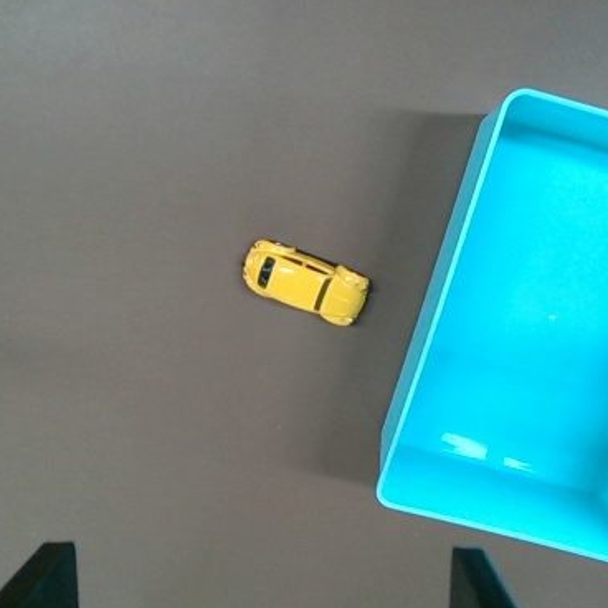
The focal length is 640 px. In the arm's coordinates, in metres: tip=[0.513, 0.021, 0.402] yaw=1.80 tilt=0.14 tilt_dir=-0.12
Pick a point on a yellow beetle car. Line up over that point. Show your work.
Yellow beetle car: pixel (283, 275)
Going straight down, the gripper lands at: (315, 288)
Offset right in the image ≈ -0.026 m
Offset up in the image ≈ 0.012 m
Image right, in the arm's axes = (cos(yaw), sin(yaw)) = (cos(1.80), sin(1.80)) = (-0.227, 0.974)
Image up, in the arm's axes = (-sin(yaw), cos(yaw)) = (-0.974, -0.227)
Move = offset right × image right + offset up × image up = -0.026 × (-0.227, 0.974) + 0.012 × (-0.974, -0.227) = (-0.006, -0.028) m
New position = tip + move = (0.513, 0.021) + (-0.006, -0.028) = (0.507, -0.007) m
Length of the move = √((-0.006)² + (-0.028)²) = 0.029 m
Lined up to begin with (within 0.02 m)? 0.029 ≥ 0.02, so no
